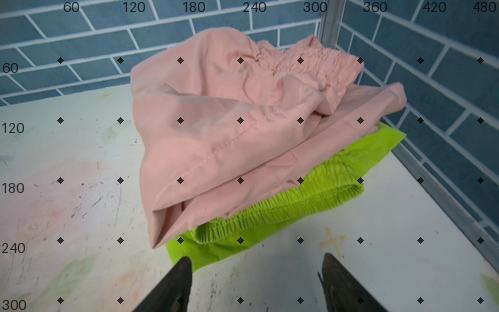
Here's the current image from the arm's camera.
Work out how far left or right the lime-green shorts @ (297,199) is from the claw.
For the lime-green shorts @ (297,199): 47 mm to the right.
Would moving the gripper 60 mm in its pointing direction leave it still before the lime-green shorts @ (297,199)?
Yes.
